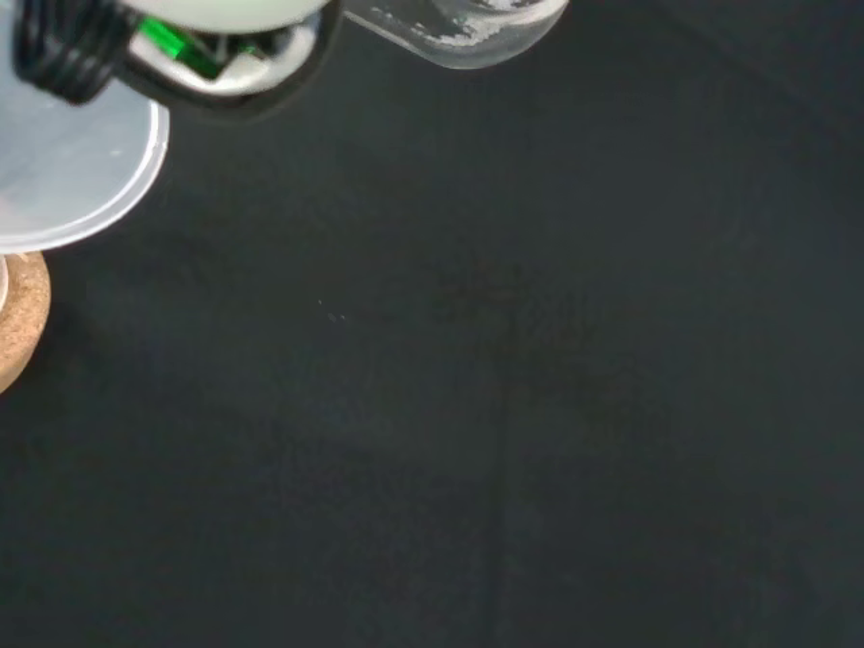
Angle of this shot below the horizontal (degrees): 51 deg
